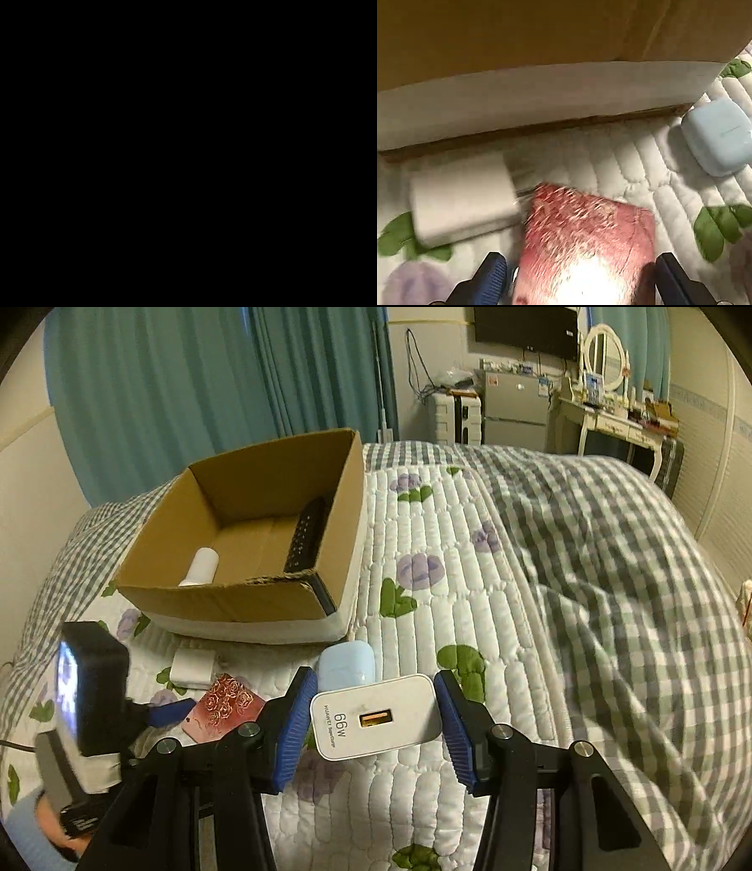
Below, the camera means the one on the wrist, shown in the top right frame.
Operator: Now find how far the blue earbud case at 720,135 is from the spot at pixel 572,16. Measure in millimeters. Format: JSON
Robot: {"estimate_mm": 111}
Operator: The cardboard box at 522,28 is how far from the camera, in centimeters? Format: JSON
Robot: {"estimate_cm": 7.8}
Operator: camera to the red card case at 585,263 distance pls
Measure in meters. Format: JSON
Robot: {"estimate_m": 0.102}
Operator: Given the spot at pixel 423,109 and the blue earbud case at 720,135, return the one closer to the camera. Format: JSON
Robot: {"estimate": "spot at pixel 423,109"}
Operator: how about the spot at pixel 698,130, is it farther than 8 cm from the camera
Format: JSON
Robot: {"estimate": true}
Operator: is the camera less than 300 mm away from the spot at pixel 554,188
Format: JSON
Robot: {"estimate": true}
